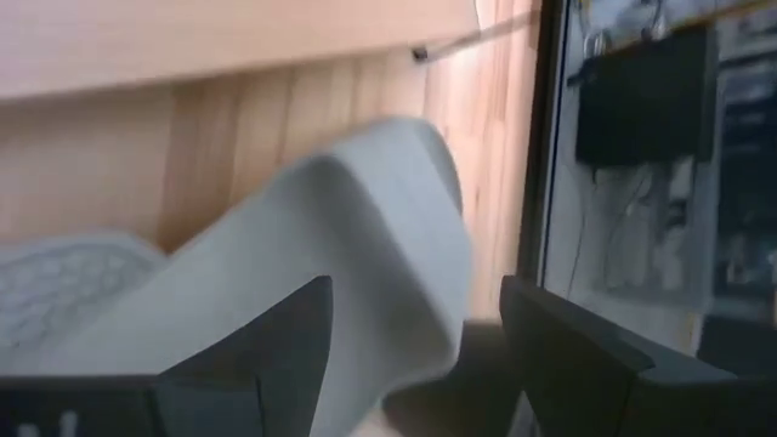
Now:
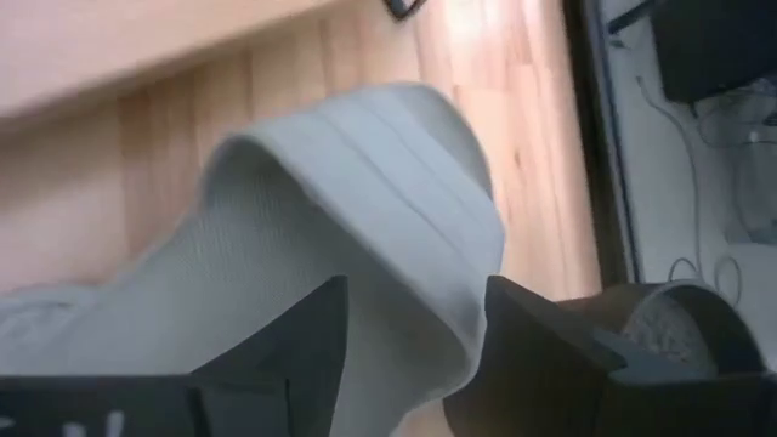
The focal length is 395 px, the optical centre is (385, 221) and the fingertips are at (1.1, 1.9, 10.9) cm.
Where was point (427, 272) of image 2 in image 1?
[435, 273]
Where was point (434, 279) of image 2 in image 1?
[439, 280]
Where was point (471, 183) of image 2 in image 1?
[455, 211]
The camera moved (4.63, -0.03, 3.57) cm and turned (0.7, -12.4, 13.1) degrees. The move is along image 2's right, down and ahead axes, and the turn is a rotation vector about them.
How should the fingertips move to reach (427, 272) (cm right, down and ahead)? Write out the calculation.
Same point in image 1: (435, 273)
Lens distortion: small
Without the rotation = (435, 273) rotated by (-0.7, 12.4, -13.1) degrees = (537, 257)
Parallax in x = 537 - 427 = 110 px
Pixels from centre = 537 - 385 = 152 px
Depth = (focal length * move right - pixels from centre * move ahead) / parallax = (395 * 4.63 - 152 * 3.57) / 110 = (1828.85 - 542.64) / 110 = 1286.21 / 110 = 11.7 cm
Right of the camera = (x - centre x) * depth / focal length = (427 - 385) * 11.7 / 395 = 1.2 cm
Down from the camera = (y - centre y) * depth / focal length = (272 - 221) * 11.7 / 395 = 1.5 cm
Offset = (right, down, depth) - fingertips = (1.2, 1.5, 11.7) - (1.1, 1.9, 10.9) = (0.1, -0.4, 0.8) cm
Between the fingers? maybe
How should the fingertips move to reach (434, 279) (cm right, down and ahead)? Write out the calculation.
Same point in image 1: (439, 280)
Lens distortion: small
Without the rotation = (439, 280) rotated by (-0.7, 12.4, -13.1) degrees = (543, 264)
Parallax in x = 543 - 434 = 109 px
Pixels from centre = 543 - 385 = 158 px
Depth = (focal length * move right - pixels from centre * move ahead) / parallax = (395 * 4.63 - 158 * 3.57) / 109 = (1828.85 - 564.06) / 109 = 1264.79 / 109 = 11.6 cm
Right of the camera = (x - centre x) * depth / focal length = (434 - 385) * 11.6 / 395 = 1.4 cm
Down from the camera = (y - centre y) * depth / focal length = (279 - 221) * 11.6 / 395 = 1.7 cm
Offset = (right, down, depth) - fingertips = (1.4, 1.7, 11.6) - (1.1, 1.9, 10.9) = (0.3, -0.2, 0.7) cm
Between the fingers? maybe
